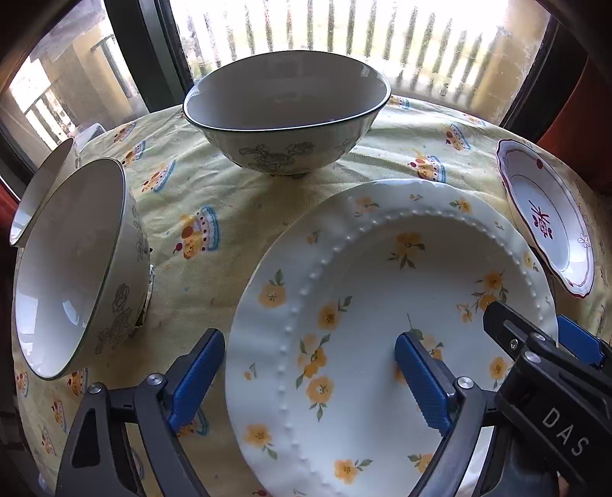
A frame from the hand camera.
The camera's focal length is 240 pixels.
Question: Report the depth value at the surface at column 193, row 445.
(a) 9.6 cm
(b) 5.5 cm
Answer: (a)

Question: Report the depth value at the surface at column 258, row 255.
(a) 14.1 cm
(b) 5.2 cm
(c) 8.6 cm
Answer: (a)

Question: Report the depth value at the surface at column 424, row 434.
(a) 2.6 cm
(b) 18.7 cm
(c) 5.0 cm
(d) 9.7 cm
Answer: (d)

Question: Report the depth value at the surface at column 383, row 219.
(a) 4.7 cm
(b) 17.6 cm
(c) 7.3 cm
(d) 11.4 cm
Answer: (d)

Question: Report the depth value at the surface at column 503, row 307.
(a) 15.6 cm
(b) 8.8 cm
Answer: (b)

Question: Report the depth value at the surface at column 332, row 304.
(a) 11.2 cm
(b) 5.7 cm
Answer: (a)

